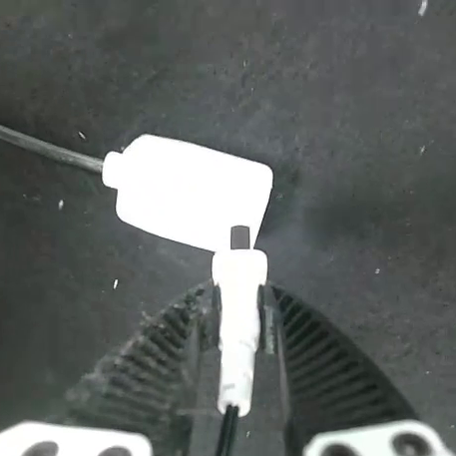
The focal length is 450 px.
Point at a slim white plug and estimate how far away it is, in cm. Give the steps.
Pixel: (238, 318)
Endpoints: (239, 249), (239, 414)
Size in pixels = 414 - 249 = 165 px
True size ≈ 4.4 cm
Depth = focal length · true size / size in pixels = 450 · 4.4 / 165 = 12.0 cm
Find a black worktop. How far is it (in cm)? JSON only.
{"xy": [429, 120], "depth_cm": 15.1}
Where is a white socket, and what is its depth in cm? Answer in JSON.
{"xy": [189, 191], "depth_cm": 14.8}
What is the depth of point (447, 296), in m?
0.18
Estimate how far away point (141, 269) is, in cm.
18.4
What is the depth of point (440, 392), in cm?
20.7
